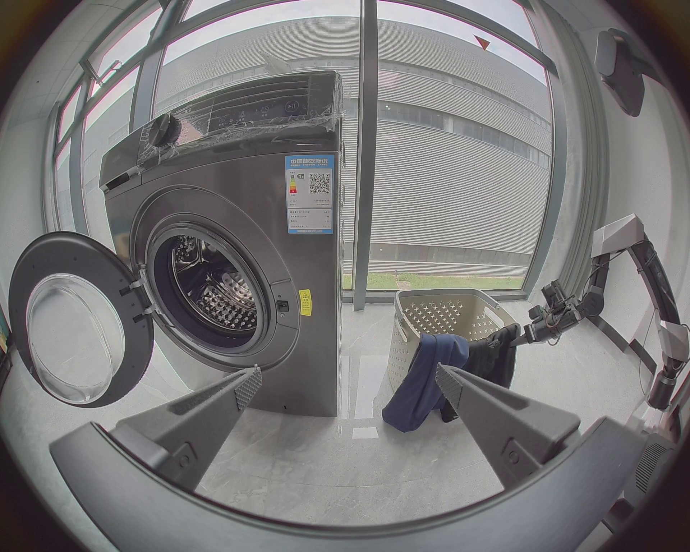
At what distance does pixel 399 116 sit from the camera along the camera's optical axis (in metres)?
0.77

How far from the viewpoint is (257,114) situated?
0.606ft

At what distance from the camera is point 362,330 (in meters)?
0.95

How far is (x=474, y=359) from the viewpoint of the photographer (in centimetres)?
41.0

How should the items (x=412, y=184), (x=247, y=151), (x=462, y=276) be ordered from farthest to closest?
(x=462, y=276) > (x=412, y=184) > (x=247, y=151)

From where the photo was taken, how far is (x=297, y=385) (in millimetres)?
433

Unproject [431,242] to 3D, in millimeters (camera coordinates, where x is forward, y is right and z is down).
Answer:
(1089, 538, -203)

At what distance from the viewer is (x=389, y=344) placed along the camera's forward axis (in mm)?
854

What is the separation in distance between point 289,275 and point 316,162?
0.18m

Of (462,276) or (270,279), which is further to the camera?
(462,276)

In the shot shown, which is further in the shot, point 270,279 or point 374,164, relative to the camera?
point 374,164

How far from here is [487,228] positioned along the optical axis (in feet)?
3.42

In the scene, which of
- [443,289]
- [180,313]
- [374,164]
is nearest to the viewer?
[180,313]

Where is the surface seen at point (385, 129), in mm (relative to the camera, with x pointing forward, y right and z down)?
(806, 213, -763)

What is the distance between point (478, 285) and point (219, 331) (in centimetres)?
158.3

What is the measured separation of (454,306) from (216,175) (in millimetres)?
808

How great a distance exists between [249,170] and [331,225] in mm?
142

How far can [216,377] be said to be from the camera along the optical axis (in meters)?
0.45

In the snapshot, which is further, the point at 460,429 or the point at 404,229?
the point at 404,229

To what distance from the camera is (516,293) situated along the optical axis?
120.6 centimetres

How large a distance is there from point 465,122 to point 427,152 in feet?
1.06

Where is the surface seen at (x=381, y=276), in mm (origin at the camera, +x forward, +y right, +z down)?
(1179, 235, 5)

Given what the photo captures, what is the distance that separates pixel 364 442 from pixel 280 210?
26.11 inches
